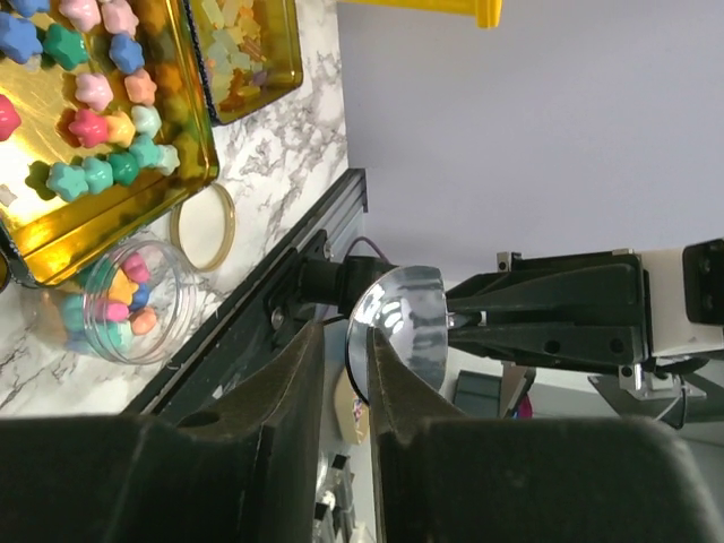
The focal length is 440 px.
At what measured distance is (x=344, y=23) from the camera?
706 millimetres

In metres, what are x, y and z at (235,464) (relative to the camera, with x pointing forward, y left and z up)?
(0.047, 0.014, -0.020)

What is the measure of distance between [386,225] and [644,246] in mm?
467

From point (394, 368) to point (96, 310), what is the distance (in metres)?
0.246

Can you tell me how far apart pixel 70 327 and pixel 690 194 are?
2.703 ft

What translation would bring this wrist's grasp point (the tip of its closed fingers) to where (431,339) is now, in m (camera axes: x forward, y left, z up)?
(0.036, -0.034, -0.008)

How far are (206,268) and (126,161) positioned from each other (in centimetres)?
14.4

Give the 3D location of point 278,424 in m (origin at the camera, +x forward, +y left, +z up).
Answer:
(0.069, 0.013, -0.023)

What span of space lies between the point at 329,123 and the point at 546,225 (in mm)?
422

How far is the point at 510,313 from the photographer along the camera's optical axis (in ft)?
0.850

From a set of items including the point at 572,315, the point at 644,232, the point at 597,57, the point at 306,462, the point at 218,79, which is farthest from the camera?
the point at 644,232

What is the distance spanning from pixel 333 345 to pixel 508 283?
0.573m

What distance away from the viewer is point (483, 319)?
26.2 cm

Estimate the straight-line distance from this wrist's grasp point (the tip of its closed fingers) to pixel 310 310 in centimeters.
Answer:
55.4

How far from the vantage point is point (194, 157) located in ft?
1.156

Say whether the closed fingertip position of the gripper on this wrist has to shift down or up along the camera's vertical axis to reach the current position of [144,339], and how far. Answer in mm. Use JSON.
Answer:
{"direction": "down", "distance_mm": 28}

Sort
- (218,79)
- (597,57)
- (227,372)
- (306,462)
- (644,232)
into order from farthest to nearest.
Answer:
1. (644,232)
2. (597,57)
3. (227,372)
4. (218,79)
5. (306,462)

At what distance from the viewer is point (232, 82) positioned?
419 mm

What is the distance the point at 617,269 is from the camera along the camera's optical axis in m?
0.231

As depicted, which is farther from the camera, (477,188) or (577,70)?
(477,188)

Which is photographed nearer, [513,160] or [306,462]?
[306,462]

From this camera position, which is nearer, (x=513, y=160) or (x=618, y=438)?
(x=618, y=438)

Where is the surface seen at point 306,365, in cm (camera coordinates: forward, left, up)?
(10.2, 1.4, -2.0)

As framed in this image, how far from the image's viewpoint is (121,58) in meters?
0.291

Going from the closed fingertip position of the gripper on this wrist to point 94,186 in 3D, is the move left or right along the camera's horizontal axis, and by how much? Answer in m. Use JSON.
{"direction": "left", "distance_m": 0.170}

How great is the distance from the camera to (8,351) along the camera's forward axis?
263mm

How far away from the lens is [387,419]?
7.1 centimetres
